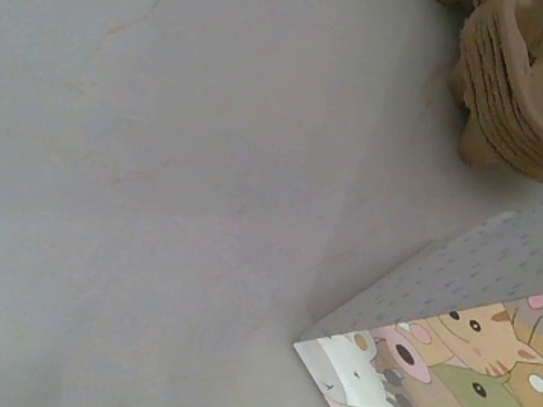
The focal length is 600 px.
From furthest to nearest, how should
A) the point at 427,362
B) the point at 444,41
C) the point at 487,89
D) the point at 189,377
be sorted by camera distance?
the point at 444,41, the point at 487,89, the point at 189,377, the point at 427,362

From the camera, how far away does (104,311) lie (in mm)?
260

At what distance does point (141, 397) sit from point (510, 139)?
8.55 inches

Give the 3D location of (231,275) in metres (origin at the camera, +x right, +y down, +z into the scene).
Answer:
(-0.019, 0.035, 0.287)

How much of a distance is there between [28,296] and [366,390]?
14.6cm

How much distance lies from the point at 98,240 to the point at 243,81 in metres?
0.114

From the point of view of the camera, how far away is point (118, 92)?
29.2 centimetres

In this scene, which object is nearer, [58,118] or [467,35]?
[58,118]

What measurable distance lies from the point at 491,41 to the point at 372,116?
0.242 ft

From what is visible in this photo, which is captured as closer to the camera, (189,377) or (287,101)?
(189,377)

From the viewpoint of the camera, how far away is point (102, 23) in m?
0.299

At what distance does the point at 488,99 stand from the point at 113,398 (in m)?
0.231

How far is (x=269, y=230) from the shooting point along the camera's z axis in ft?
0.988

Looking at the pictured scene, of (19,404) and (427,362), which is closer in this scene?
(427,362)

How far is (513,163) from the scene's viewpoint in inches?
12.28

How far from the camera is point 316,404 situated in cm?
28.4

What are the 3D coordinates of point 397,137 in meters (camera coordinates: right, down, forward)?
(0.073, -0.037, 0.348)

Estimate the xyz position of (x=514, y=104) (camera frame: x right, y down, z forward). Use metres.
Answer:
(0.119, -0.048, 0.293)

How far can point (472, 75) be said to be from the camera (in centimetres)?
32.1

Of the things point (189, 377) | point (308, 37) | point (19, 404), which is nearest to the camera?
point (19, 404)

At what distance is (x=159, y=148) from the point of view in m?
0.291

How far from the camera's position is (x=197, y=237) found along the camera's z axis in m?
0.286

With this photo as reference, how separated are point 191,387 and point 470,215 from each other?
0.192 meters
